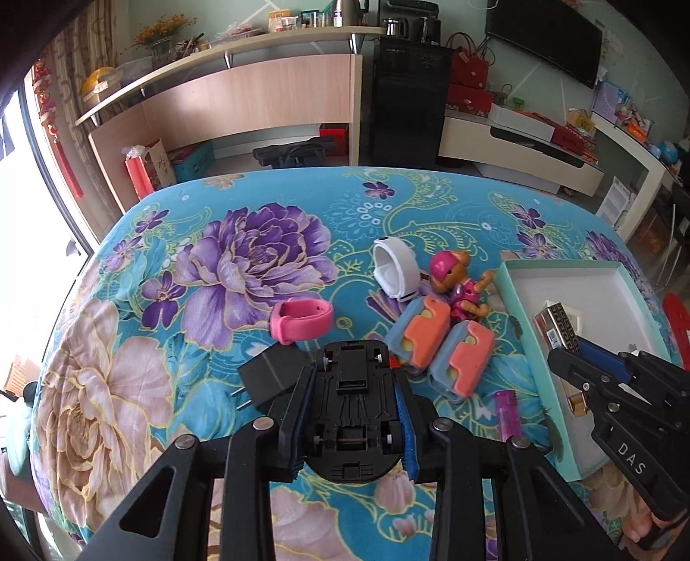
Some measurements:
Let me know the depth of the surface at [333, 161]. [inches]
49.2
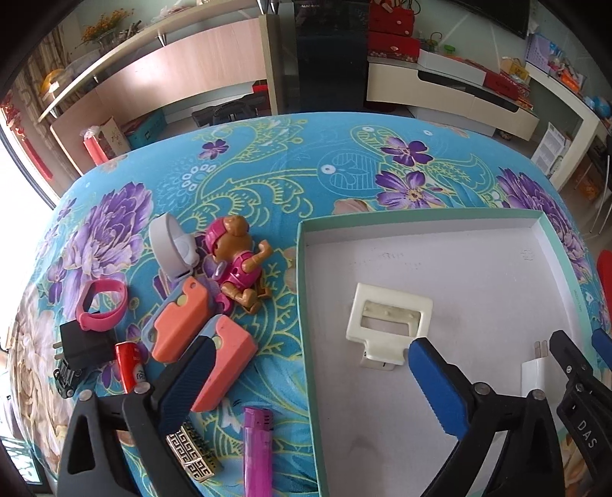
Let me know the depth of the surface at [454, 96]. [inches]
33.4
